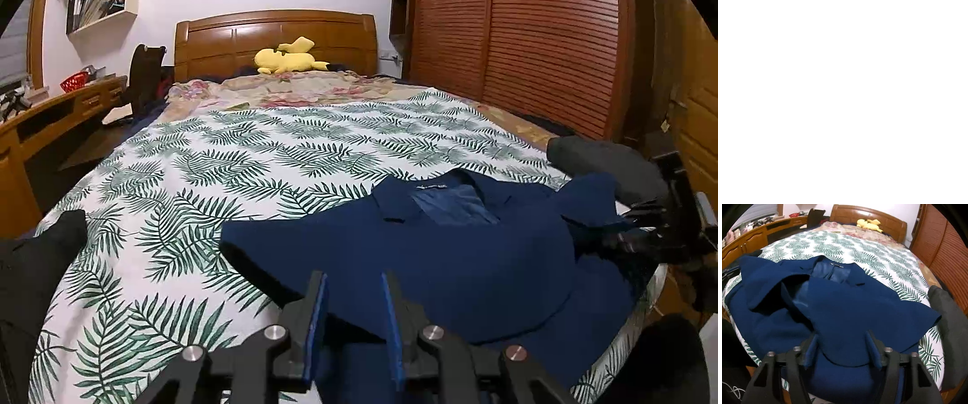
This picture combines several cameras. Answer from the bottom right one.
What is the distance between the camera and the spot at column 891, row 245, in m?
Approx. 0.806 metres.

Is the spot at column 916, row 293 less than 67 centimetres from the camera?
Yep.

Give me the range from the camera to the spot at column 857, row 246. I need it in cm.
Approx. 51.4 centimetres.

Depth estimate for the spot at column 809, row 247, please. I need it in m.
Approx. 0.422 metres.

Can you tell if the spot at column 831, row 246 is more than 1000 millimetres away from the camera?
Nope.

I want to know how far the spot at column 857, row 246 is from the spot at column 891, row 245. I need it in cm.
Approx. 63.0 centimetres.

